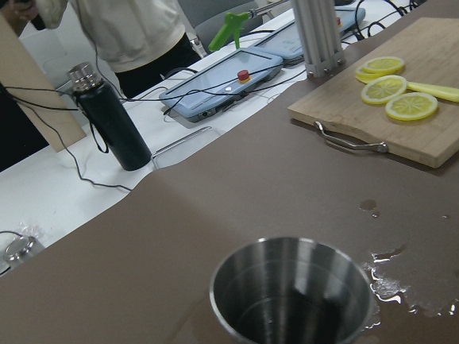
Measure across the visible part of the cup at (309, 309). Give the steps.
Actual size ≈ 6.4 cm
Edge pixels: (212, 309), (370, 309)
Size in the image = 370 - 212 = 158 px
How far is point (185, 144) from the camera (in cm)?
72.2
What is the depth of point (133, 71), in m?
1.371
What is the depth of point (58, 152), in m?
1.012
